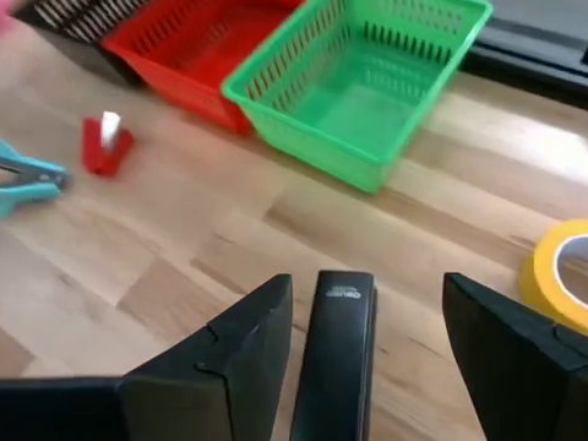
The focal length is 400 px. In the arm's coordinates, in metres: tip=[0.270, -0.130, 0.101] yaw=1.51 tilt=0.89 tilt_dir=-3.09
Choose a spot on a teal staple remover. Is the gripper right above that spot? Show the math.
Teal staple remover: pixel (42, 175)
Where the gripper would land: (385, 366)
Gap right in the image ≈ -0.234 m
Gap up in the image ≈ 0.130 m
Image right, in the arm's axes = (cos(yaw), sin(yaw)) = (cos(1.51), sin(1.51)) = (0.061, 0.998)
Image up, in the arm's axes = (-sin(yaw), cos(yaw)) = (-0.998, 0.061)
Move = gap right × image right + gap up × image up = -0.234 × (0.061, 0.998) + 0.130 × (-0.998, 0.061) = (-0.144, -0.226) m
New position = tip + move = (0.270, -0.130) + (-0.144, -0.226) = (0.126, -0.356) m
Distance to move = √((-0.144)² + (-0.226)²) = 0.268 m
Lined up (within 0.02 m)? 0.268 ≥ 0.02, so no
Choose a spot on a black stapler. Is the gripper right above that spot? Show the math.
Black stapler: pixel (341, 337)
Where the gripper would land: (385, 366)
Gap right in the image ≈ -0.018 m
Gap up in the image ≈ 0.006 m
Image right, in the arm's axes = (cos(yaw), sin(yaw)) = (cos(1.51), sin(1.51)) = (0.061, 0.998)
Image up, in the arm's axes = (-sin(yaw), cos(yaw)) = (-0.998, 0.061)
Move = gap right × image right + gap up × image up = -0.018 × (0.061, 0.998) + 0.006 × (-0.998, 0.061) = (-0.007, -0.018) m
New position = tip + move = (0.270, -0.130) + (-0.007, -0.018) = (0.263, -0.148) m
Distance to move = √((-0.007)² + (-0.018)²) = 0.019 m
Lined up (within 0.02 m)? 0.019 < 0.02, so yes
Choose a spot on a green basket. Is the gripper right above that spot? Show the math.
Green basket: pixel (358, 74)
Where the gripper would land: (385, 366)
Gap right in the image ≈ -0.007 m
Gap up in the image ≈ 0.218 m
Image right, in the arm's axes = (cos(yaw), sin(yaw)) = (cos(1.51), sin(1.51)) = (0.061, 0.998)
Image up, in the arm's axes = (-sin(yaw), cos(yaw)) = (-0.998, 0.061)
Move = gap right × image right + gap up × image up = -0.007 × (0.061, 0.998) + 0.218 × (-0.998, 0.061) = (-0.218, 0.006) m
New position = tip + move = (0.270, -0.130) + (-0.218, 0.006) = (0.052, -0.124) m
Distance to move = √((-0.218)² + 0.006²) = 0.218 m
Lined up (within 0.02 m)? 0.218 ≥ 0.02, so no
